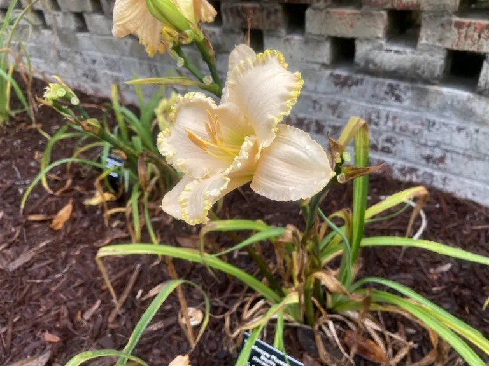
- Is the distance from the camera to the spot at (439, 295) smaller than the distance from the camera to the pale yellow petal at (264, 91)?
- no
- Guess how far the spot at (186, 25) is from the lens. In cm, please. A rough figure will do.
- 42 centimetres
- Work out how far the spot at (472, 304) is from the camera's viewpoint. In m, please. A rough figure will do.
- 0.54 metres
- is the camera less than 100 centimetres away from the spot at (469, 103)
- yes
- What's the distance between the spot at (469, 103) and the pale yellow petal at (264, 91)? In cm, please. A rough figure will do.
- 28 centimetres
